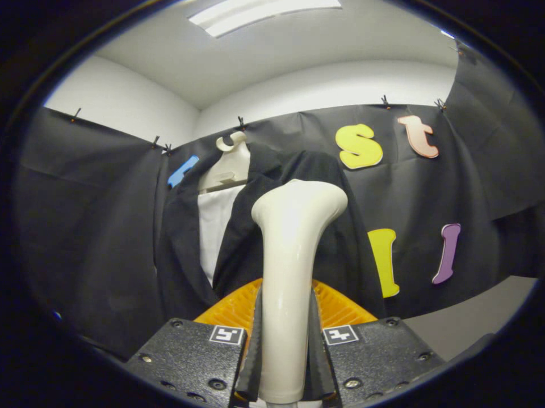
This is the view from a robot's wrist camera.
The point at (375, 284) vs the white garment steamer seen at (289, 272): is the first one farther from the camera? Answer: Yep.
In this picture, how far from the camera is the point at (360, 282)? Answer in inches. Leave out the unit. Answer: 7.9
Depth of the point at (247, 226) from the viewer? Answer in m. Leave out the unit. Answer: 0.252
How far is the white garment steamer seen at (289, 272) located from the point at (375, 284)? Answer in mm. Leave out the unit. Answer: 159
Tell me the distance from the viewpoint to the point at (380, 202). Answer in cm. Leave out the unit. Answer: 61.5
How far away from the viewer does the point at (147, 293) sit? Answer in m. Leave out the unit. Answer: 0.672
